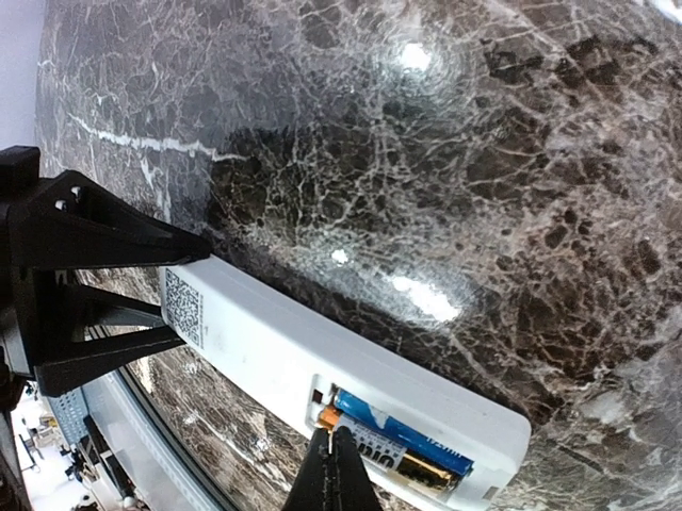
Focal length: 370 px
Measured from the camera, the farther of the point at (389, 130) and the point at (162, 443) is the point at (162, 443).
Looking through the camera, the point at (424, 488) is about 3 inches away.
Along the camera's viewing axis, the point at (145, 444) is 13 inches out.
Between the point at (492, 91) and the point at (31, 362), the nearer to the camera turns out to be the point at (492, 91).
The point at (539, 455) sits 3 inches from the camera.
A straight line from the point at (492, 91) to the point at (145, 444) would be 17 inches long.
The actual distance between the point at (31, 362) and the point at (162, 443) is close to 10 inches.
